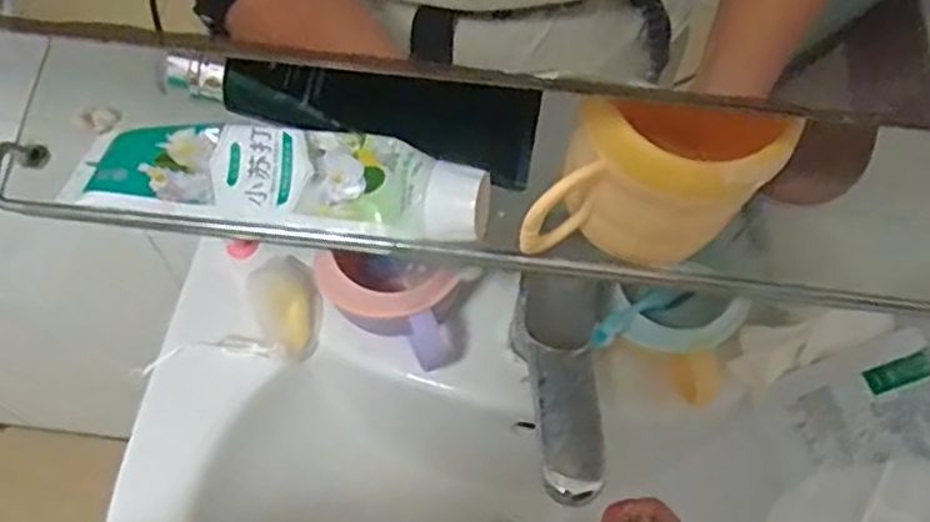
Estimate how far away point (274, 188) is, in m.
0.33
